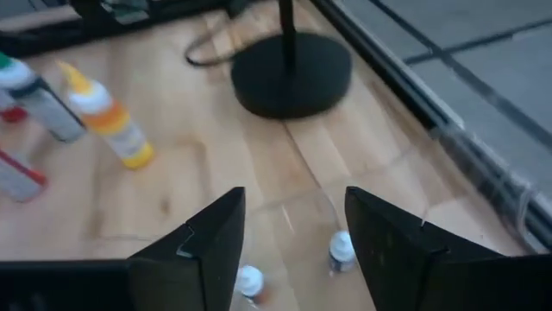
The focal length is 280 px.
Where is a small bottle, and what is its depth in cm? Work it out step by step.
Pixel: (29, 90)
Endpoints: (26, 110), (48, 86)
Span in the image = √((48 - 26)² + (110 - 86)²) = 33 px
Physical span ≈ 3.3 cm
Depth = focal length × physical span / span in the image = 280 × 3.3 / 33 = 28.0 cm
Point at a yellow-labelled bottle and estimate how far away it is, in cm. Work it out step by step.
Pixel: (104, 115)
Endpoints: (89, 126), (115, 101)
Span in the image = √((115 - 89)² + (126 - 101)²) = 36 px
Physical span ≈ 3.2 cm
Depth = focal length × physical span / span in the image = 280 × 3.2 / 36 = 24.9 cm
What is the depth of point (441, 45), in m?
1.765
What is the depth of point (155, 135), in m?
0.331
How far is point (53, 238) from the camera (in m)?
0.261
